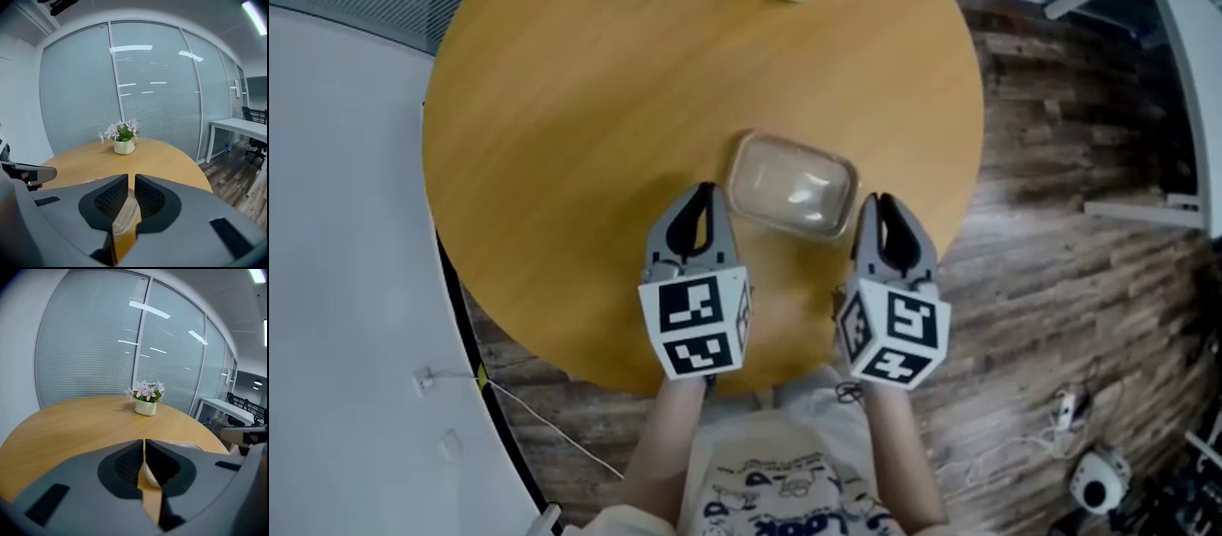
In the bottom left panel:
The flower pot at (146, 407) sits 414mm from the camera.
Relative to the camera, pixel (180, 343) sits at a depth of 727mm.
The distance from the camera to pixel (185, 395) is 1048mm.
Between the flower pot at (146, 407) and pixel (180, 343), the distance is 959mm.
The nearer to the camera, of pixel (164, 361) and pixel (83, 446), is pixel (83, 446).
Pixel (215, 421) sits 1718mm from the camera.
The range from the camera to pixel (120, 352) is 654mm.
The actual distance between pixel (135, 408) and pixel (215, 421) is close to 2967mm.
